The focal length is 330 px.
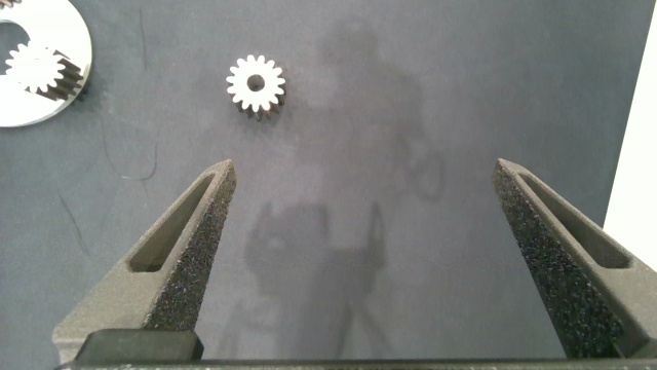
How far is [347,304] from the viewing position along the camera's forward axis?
12.72 inches

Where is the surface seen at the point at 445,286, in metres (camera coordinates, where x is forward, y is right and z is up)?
(0.334, 0.112, -0.101)

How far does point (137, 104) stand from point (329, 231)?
21.5 cm

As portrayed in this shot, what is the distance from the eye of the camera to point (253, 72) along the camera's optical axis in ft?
0.961

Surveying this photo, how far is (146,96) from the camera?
0.309 metres

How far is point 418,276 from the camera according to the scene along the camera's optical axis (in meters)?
0.332

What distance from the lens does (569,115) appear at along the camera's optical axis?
1.173ft

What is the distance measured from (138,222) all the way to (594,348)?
1.084ft

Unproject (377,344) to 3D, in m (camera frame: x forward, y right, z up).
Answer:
(0.325, 0.043, -0.156)

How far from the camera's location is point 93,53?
30.6 cm

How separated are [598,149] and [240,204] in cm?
38.4

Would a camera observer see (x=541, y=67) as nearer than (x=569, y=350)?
No

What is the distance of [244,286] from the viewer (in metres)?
0.313

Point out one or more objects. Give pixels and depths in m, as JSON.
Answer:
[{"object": "smaller gear", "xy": [255, 84], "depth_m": 0.307}]

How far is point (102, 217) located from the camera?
0.986 feet

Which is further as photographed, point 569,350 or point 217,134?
point 217,134

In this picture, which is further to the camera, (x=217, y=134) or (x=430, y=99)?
(x=430, y=99)

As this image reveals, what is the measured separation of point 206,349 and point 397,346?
182 millimetres
